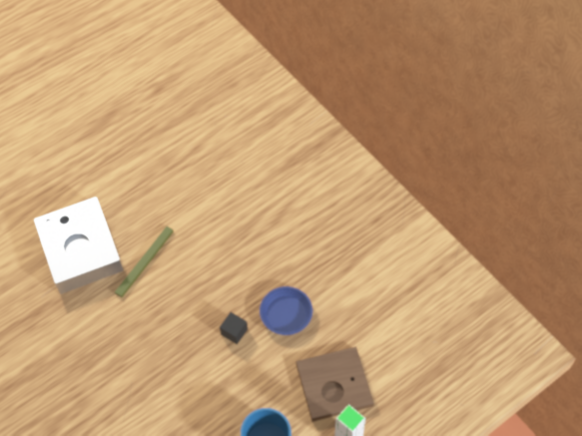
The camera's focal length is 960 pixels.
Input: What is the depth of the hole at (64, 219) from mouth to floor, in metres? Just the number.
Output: 0.011
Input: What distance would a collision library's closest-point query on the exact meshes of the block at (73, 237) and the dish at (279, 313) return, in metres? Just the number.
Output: 0.159
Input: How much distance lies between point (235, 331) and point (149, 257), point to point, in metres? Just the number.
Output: 0.138
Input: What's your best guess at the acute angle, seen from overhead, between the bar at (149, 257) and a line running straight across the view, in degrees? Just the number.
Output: 58
